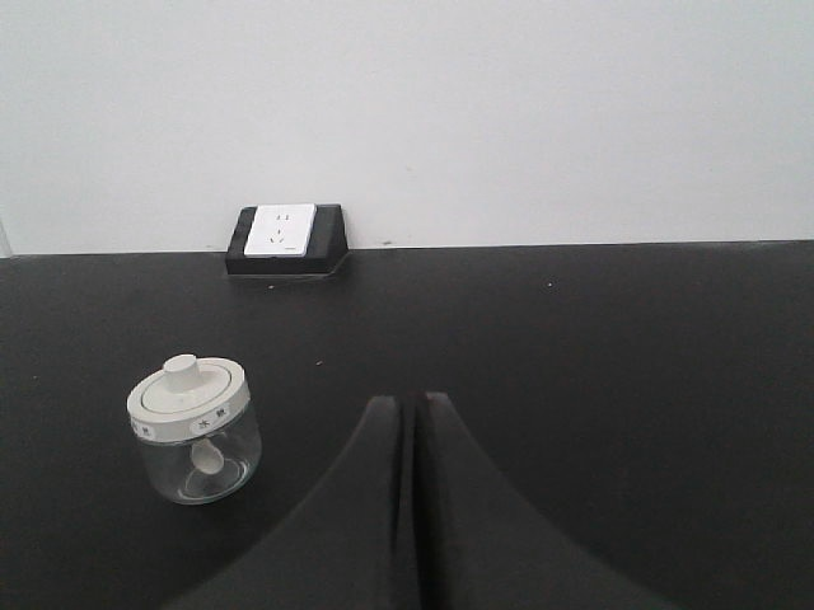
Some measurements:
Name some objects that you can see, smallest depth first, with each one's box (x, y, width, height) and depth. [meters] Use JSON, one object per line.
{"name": "glass jar", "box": [127, 355, 135, 150], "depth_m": 0.413}
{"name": "black power outlet box", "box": [225, 205, 123, 71], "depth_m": 0.820}

